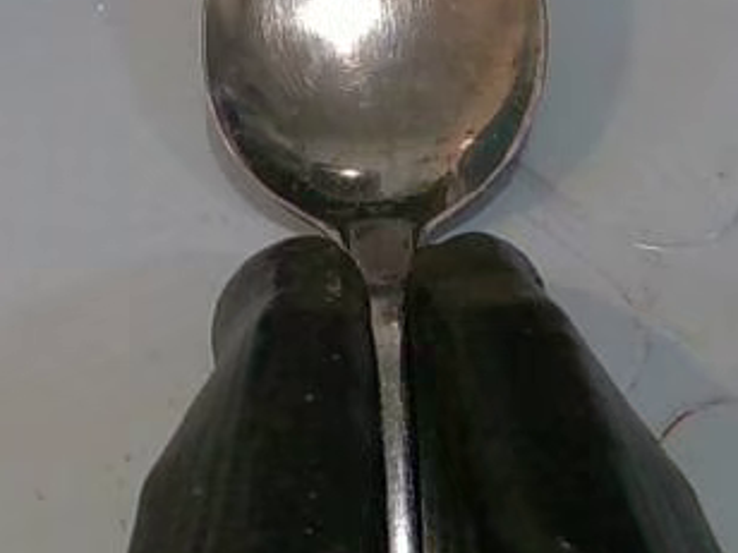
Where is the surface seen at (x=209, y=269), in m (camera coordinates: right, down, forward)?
(-0.019, -0.001, 0.113)

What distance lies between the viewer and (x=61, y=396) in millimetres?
108

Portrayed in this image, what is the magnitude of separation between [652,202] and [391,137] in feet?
0.104

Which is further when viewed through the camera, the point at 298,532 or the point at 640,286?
the point at 640,286

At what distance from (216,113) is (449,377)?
0.055 metres

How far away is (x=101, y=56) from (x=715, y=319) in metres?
0.086

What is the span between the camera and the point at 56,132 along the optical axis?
125 millimetres

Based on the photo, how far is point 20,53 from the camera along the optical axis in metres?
0.133

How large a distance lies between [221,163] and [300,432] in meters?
0.059

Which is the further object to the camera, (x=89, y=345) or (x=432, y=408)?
(x=89, y=345)

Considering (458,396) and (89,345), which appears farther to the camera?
(89,345)

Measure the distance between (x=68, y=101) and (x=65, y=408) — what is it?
4.4 centimetres

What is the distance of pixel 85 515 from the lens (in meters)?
0.101

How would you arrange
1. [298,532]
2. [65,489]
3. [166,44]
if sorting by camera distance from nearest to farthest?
[298,532] → [65,489] → [166,44]

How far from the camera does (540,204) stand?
116 millimetres

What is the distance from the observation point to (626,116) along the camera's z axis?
12.1 cm

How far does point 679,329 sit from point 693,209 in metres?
0.015

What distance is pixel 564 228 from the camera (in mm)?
115

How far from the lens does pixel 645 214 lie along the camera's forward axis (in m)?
0.116

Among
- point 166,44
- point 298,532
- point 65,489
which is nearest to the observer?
point 298,532

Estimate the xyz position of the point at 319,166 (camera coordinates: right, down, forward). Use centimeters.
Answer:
(-0.6, -1.3, 11.2)

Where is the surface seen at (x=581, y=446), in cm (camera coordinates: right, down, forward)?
(1.4, 1.1, 6.6)

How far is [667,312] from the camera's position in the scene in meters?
0.111
